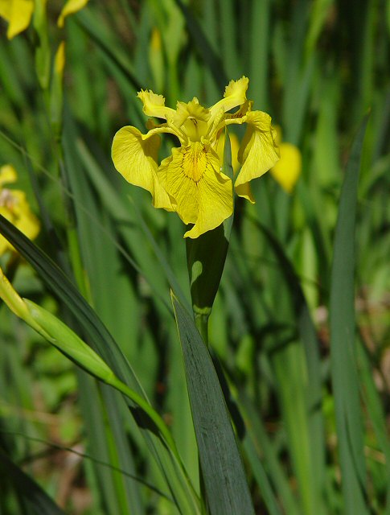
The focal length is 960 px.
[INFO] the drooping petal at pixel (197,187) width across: 3.0 cm
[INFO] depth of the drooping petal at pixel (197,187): 47.8 cm
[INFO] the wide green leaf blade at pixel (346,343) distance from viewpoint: 58.5 cm
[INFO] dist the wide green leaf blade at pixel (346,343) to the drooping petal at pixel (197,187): 16.5 cm
